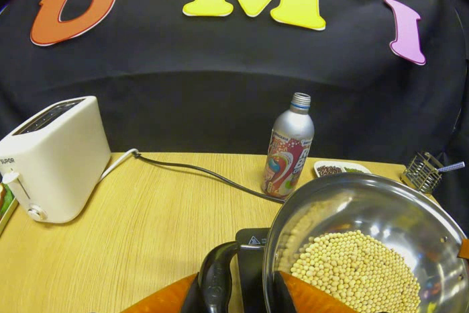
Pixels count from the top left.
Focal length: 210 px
Query: Suppose someone insists the black side handle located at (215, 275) is not closer to the camera than the small bottle located at (292, 134). Are they right or wrong?
1. right
2. wrong
Result: 2. wrong
Query: Tracing a straight line with your finger from the small bottle located at (292, 134) toward the black side handle, do you move left or right?
1. right
2. left
Result: 2. left
Query: To focus on the black side handle instead of the small bottle located at (292, 134), should a photographer set the lens farther or nearer?
1. nearer
2. farther
Result: 1. nearer
Query: If the black side handle and the small bottle located at (292, 134) traded places in a tray, with the black side handle moving to where the small bottle located at (292, 134) is, which way in the image would the black side handle move, left or right?
1. left
2. right
Result: 2. right
Query: In pixel coordinates where y counts downward from the top row, which of the small bottle located at (292, 134) or the black side handle has the larger y value?
1. the small bottle
2. the black side handle
Result: 2. the black side handle
Query: If the photo is cropped starting at the upper edge, would the black side handle be removed before the small bottle located at (292, 134)?
1. no
2. yes
Result: 1. no
